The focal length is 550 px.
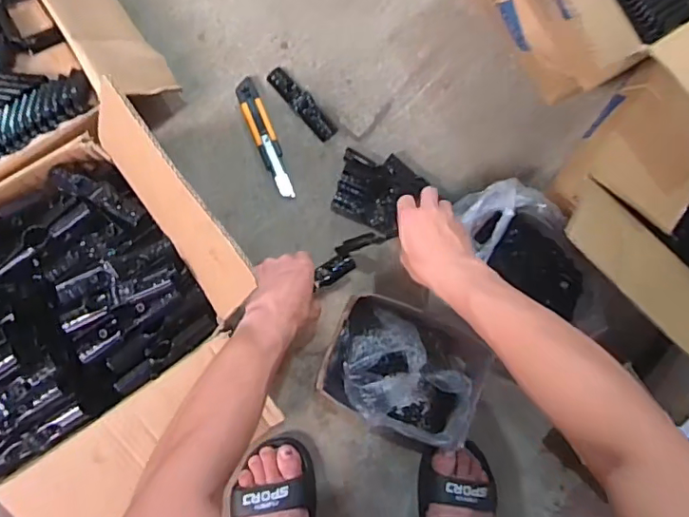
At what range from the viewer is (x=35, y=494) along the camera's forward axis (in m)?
0.619

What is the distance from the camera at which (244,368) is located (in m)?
0.505

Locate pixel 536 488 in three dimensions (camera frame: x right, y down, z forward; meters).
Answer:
(0.274, 0.329, 0.782)

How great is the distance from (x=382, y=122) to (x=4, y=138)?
0.518 m

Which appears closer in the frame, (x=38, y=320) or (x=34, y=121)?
(x=38, y=320)

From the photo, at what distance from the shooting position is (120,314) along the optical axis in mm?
616

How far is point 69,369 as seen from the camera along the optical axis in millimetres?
608

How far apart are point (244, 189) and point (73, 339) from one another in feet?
1.036

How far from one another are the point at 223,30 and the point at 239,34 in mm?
24

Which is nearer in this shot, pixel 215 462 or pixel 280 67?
pixel 215 462

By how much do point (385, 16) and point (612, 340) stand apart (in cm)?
59.4

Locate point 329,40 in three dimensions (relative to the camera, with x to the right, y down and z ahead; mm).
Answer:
(-23, -339, 855)

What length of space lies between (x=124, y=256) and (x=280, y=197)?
9.84 inches

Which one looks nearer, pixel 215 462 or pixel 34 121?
pixel 215 462

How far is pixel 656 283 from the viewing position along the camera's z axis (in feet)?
2.119

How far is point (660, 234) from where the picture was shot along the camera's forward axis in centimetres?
72.6

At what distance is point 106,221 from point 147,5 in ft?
1.219

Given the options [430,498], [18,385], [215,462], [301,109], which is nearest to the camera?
[215,462]

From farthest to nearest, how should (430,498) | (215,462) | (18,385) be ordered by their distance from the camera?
1. (430,498)
2. (18,385)
3. (215,462)

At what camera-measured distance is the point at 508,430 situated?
2.608ft

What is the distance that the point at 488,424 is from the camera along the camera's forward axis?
796 millimetres

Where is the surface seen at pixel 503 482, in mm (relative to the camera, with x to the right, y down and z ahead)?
(228, 321, 788)

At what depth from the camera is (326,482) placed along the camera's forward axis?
0.770 metres
